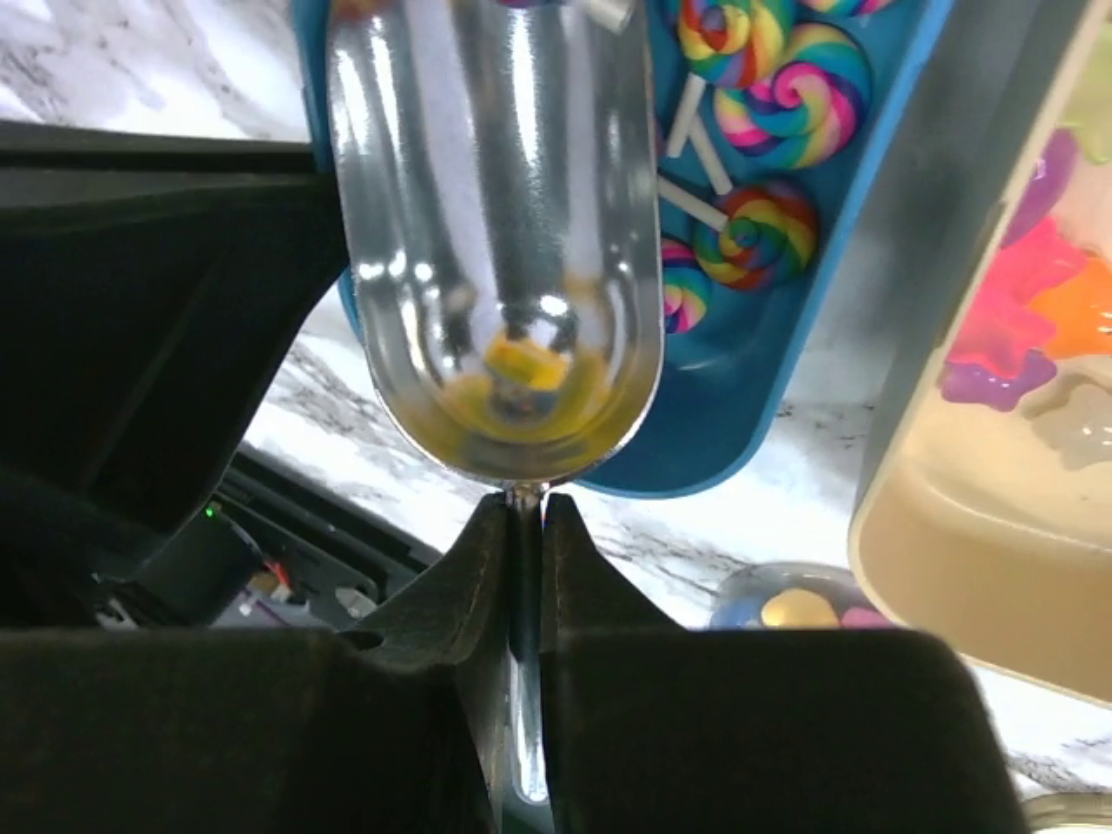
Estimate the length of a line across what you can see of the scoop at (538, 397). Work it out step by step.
True span: about 5.2 cm
Edge pixels: (385, 404), (652, 393)
Span in pixels = sqrt((652 - 385)^2 + (404 - 393)^2) = 267 px
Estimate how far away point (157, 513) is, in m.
0.12
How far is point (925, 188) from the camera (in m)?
0.13
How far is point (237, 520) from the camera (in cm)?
37.0
